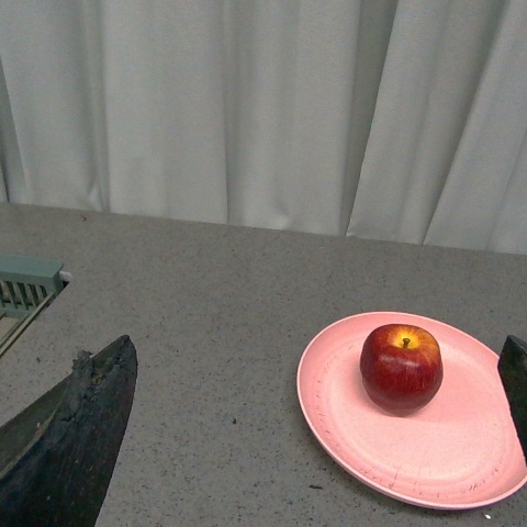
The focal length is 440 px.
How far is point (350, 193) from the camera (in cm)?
72.3
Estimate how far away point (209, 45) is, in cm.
60.8
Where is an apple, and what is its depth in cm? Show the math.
Pixel: (400, 357)
Edges: (401, 324), (401, 414)
Size in pixels = 414 − 324 = 90 px
Physical size ≈ 8.4 cm
Depth = focal length × physical size / size in pixels = 440 × 8.4 / 90 = 41.1 cm
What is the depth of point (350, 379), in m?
0.458
